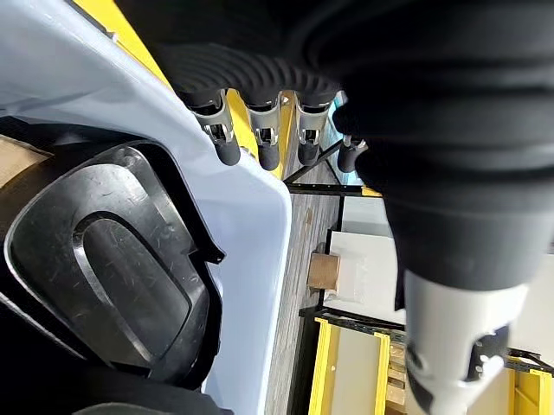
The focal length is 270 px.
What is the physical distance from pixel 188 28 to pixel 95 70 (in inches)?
4.22

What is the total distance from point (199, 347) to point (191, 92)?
31.6 centimetres

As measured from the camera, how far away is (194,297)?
31.7 cm

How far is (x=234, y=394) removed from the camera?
34.2cm

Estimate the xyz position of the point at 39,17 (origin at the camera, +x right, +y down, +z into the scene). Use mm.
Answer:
(-96, -81, 105)

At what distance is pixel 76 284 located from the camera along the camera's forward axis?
8.09 inches

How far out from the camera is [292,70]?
0.257 feet

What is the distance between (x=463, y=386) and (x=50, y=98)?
0.761 ft

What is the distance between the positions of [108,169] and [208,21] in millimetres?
195

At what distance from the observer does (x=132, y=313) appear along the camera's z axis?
25.2 cm

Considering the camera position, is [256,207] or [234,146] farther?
[256,207]

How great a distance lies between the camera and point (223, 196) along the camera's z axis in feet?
1.142

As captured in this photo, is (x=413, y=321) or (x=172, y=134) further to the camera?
(x=172, y=134)

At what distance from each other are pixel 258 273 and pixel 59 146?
23.8 centimetres

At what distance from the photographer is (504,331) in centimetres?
6.2

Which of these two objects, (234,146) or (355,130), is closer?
(355,130)

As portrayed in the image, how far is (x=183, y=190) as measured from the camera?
0.249 m

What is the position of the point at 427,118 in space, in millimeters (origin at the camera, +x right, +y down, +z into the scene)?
(26, -19, 48)

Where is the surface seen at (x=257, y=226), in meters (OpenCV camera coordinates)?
(-0.033, 0.005, 0.357)

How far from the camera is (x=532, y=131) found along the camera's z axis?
44 millimetres

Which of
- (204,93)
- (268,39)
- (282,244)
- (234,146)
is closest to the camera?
(268,39)

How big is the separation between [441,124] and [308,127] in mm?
111

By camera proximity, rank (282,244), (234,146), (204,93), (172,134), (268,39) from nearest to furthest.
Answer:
(268,39), (204,93), (234,146), (172,134), (282,244)
